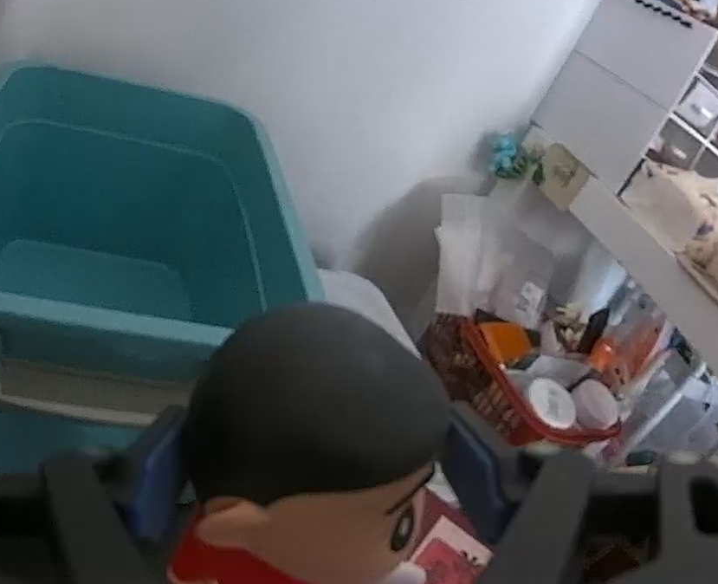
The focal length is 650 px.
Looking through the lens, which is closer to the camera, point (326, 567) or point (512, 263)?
point (326, 567)

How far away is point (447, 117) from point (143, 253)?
1.128 ft

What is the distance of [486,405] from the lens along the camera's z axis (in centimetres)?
61.9

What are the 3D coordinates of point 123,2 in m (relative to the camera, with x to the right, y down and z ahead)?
(-0.194, -0.242, 0.476)

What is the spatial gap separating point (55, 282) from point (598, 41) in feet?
1.922

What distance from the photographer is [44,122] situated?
16.98 inches

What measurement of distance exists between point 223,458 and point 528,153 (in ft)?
2.046

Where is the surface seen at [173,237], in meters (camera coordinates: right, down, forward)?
(-0.156, -0.045, 0.528)

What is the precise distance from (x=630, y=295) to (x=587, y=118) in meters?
0.289

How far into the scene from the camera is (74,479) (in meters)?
0.086

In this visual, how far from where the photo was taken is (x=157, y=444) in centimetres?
11.6

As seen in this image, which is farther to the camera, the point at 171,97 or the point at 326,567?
the point at 171,97

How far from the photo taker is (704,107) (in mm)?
557

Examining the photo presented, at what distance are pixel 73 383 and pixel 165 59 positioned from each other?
36.1 cm

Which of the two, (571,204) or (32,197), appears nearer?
(32,197)

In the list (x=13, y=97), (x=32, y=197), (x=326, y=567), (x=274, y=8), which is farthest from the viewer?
(x=274, y=8)

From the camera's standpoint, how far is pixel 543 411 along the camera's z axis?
0.547m

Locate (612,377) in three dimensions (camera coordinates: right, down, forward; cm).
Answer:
(29.8, 10.0, 71.4)

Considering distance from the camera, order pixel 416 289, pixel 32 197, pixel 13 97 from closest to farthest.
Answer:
1. pixel 13 97
2. pixel 32 197
3. pixel 416 289

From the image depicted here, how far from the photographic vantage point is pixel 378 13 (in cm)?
56.3

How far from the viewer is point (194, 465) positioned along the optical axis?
124 mm

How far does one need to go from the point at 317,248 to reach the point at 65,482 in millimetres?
633

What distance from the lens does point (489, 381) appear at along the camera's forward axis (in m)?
0.616
